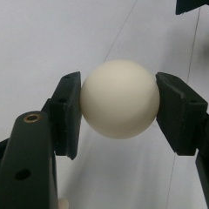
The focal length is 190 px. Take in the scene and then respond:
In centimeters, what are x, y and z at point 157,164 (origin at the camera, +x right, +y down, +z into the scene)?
(4.3, 4.9, 15.4)

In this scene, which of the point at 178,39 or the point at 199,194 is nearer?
the point at 199,194

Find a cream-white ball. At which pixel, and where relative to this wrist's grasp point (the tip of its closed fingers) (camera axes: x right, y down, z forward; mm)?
(119,99), offset (0, 3, -33)

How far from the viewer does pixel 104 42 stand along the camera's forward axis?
0.214 meters

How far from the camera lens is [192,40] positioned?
0.832 ft

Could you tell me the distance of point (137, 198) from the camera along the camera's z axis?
137 millimetres

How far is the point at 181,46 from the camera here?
0.241 m

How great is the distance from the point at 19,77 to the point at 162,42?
173 millimetres

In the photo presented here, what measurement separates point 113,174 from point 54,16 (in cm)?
18.4

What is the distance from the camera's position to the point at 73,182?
13.3 cm

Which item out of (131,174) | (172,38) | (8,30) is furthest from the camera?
(172,38)

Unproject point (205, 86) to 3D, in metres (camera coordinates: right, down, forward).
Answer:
(0.115, -0.020, 0.213)

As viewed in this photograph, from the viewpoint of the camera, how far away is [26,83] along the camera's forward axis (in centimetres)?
16.5

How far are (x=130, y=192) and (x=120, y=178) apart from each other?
0.040 ft

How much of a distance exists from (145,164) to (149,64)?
11.3 centimetres

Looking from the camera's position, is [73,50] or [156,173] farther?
[73,50]

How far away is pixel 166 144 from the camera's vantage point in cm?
16.5

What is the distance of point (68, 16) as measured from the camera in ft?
0.728
